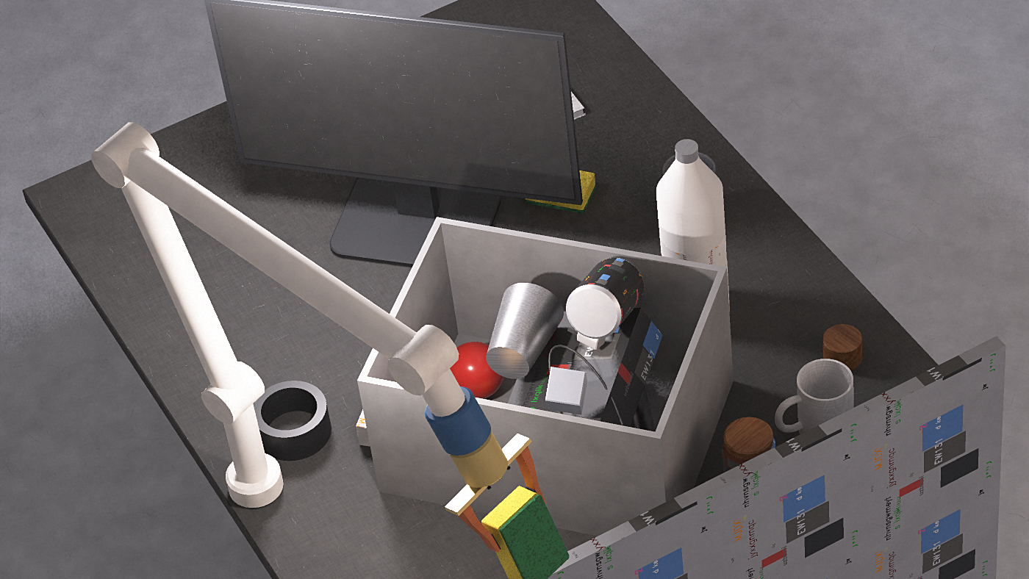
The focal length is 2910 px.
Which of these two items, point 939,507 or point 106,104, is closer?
point 939,507

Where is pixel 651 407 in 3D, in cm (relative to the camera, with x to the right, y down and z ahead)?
(18.3, 15.8, 389.3)

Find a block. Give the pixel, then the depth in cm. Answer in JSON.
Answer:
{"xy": [566, 390], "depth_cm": 366.3}

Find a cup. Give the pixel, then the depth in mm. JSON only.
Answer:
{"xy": [522, 328], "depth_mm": 3758}

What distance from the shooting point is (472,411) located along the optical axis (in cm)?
332.0

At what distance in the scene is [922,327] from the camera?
4.82m

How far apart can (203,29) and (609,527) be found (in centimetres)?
207.3

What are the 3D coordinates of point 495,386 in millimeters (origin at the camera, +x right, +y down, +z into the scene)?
(-25, 129, 3895)

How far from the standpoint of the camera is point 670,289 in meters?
3.81

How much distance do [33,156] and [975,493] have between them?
211.9cm

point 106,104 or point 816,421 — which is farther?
point 106,104

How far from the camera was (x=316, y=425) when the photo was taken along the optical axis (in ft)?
12.68

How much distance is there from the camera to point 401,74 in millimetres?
3959

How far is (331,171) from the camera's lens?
4.14 m

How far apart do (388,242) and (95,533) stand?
0.86 m

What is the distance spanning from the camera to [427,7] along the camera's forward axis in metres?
5.49

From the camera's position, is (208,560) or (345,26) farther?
(208,560)

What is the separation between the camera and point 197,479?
4.73 metres

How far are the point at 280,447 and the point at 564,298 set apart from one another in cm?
42.7
